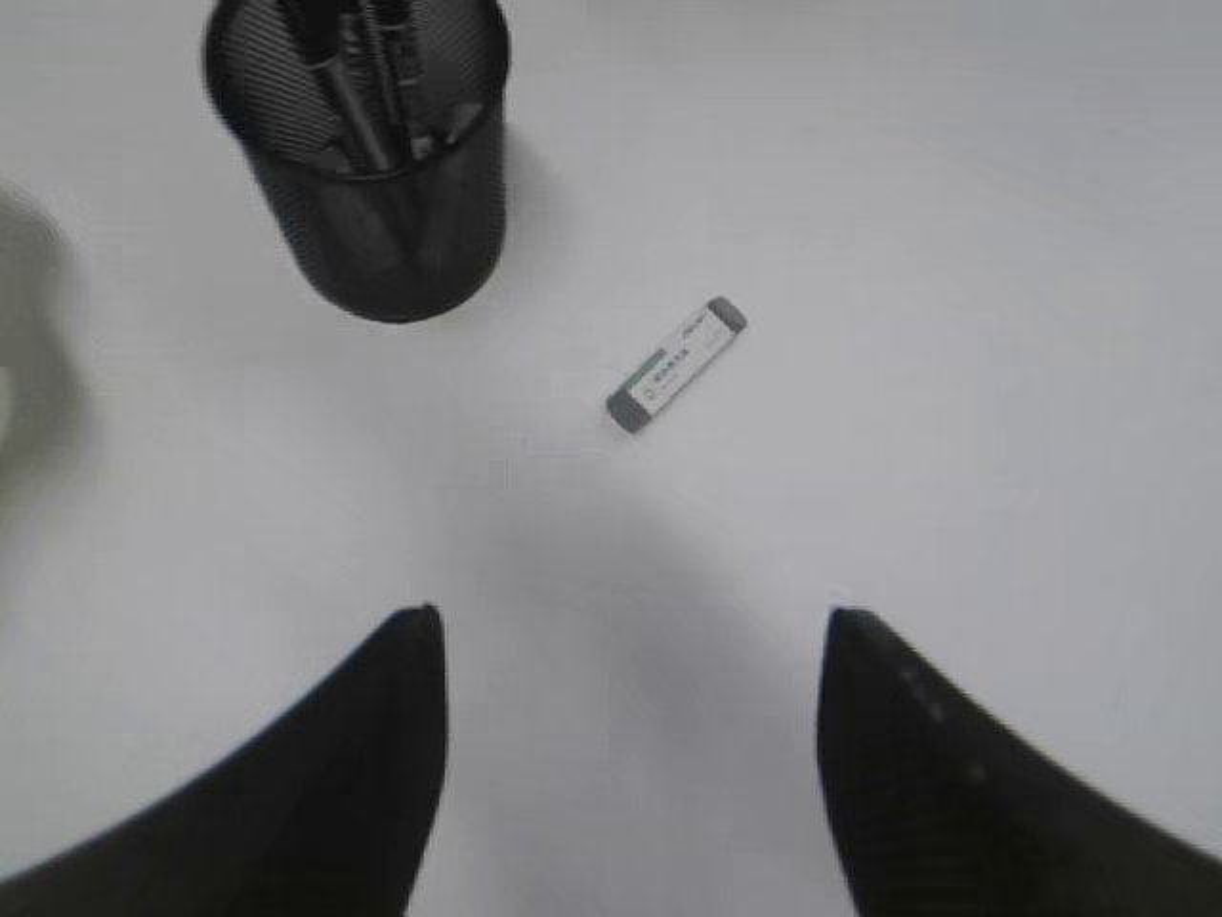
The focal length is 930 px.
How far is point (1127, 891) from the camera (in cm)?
6.3
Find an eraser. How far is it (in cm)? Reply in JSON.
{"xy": [701, 339], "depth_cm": 31.8}
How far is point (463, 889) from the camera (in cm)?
26.7
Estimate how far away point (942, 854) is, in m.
0.080
